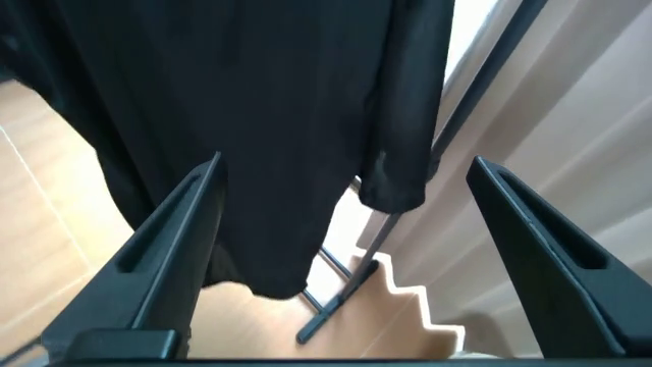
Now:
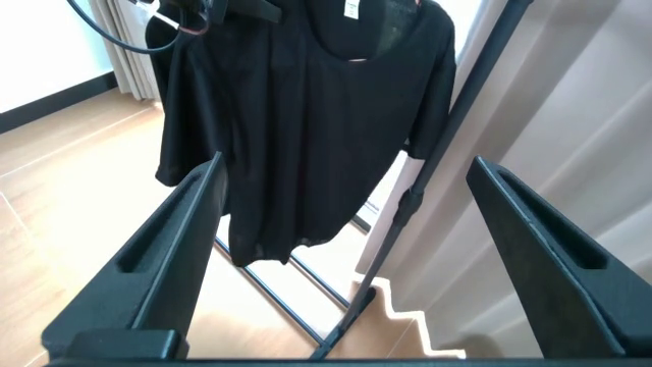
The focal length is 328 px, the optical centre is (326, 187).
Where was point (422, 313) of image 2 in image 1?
[424, 288]
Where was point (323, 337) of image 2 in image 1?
[322, 305]
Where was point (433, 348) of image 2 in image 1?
[433, 322]
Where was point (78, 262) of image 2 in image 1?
[84, 215]
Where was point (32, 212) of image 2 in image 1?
[39, 163]
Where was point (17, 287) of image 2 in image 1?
[25, 236]
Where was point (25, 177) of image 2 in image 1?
[33, 128]
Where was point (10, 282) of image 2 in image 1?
[18, 230]
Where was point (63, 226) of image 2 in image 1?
[70, 179]
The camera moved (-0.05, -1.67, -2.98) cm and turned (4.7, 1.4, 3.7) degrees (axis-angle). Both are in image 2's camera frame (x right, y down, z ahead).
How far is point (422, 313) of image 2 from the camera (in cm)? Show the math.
In image 1: (424, 288)
Lens distortion: small
With the camera's turn undone = (424, 288) rotated by (-4.7, -1.4, -3.7) degrees = (425, 311)
Disparity in x = 425 - 422 = 3 px, too small to triangulate
Estimated depth ≈ 122.5 cm
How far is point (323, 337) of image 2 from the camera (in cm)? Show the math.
In image 1: (322, 305)
Lens distortion: small
With the camera's turn undone = (322, 305) rotated by (-4.7, -1.4, -3.7) degrees = (322, 337)
Disparity in x = 322 - 323 = -1 px, too small to triangulate
Estimated depth ≈ 115.8 cm
